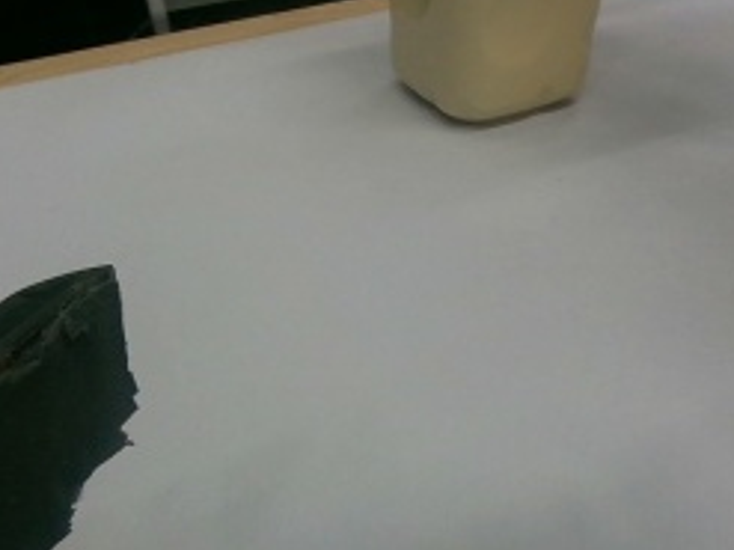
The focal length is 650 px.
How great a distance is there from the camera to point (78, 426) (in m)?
0.080

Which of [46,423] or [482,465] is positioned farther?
[482,465]

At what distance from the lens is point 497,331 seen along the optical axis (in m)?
0.210

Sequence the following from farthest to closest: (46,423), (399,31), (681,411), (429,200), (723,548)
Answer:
(399,31), (429,200), (681,411), (723,548), (46,423)

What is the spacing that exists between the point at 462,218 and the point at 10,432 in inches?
8.21

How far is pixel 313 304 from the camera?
224mm

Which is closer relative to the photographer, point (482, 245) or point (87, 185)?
point (482, 245)

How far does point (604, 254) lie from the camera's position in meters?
0.237

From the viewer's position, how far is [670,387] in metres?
0.189

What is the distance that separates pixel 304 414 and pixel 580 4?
223 mm

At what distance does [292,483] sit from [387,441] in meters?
0.028

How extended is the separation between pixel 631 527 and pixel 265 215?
17.5 cm

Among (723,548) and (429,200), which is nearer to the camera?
(723,548)

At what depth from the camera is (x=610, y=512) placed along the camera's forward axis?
16.0 centimetres

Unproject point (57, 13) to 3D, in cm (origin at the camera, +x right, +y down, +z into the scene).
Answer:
(-72.5, -61.4, 152.1)

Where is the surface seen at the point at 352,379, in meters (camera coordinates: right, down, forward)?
(-0.004, 0.032, 0.198)

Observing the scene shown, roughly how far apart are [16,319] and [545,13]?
268 mm

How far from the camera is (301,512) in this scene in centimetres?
16.6

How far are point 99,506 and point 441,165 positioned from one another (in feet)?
0.635

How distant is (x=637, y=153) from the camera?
29.1 centimetres

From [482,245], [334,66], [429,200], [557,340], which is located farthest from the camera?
[334,66]

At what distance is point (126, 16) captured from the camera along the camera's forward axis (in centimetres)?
156.8

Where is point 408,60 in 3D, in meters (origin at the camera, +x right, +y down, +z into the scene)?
(0.021, -0.107, 0.323)
